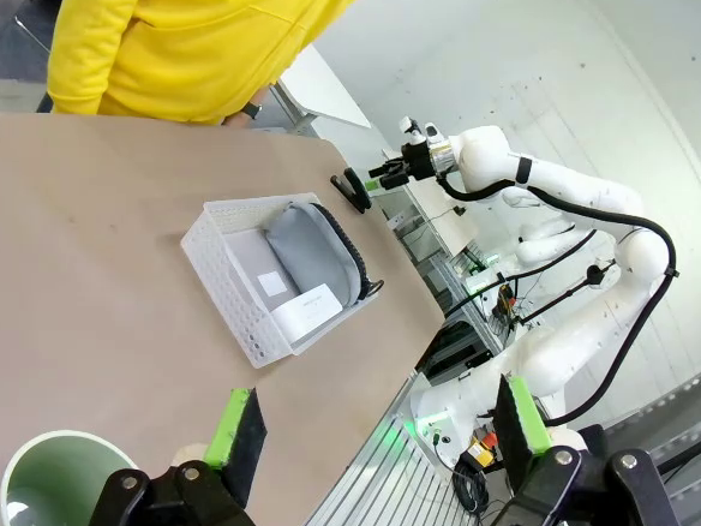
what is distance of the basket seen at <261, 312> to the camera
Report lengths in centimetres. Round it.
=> Estimated at 49 cm.
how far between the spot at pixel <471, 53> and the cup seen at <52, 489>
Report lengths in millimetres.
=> Somewhere around 3676 mm.
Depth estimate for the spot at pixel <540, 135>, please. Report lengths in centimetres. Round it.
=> The spot at pixel <540, 135> sits about 308 cm away.
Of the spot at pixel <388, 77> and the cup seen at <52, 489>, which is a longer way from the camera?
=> I'd go with the spot at pixel <388, 77>.
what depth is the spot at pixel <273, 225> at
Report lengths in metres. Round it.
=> The depth is 0.69 m.
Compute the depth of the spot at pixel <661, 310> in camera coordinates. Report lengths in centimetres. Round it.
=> 285 cm, roughly.
